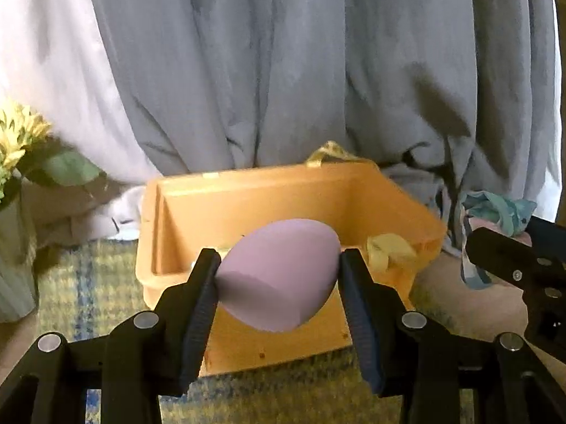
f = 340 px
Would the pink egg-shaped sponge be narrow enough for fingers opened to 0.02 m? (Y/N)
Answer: N
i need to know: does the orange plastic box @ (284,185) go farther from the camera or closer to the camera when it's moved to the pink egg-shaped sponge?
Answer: closer
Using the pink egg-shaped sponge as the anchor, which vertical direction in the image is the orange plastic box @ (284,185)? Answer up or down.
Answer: up
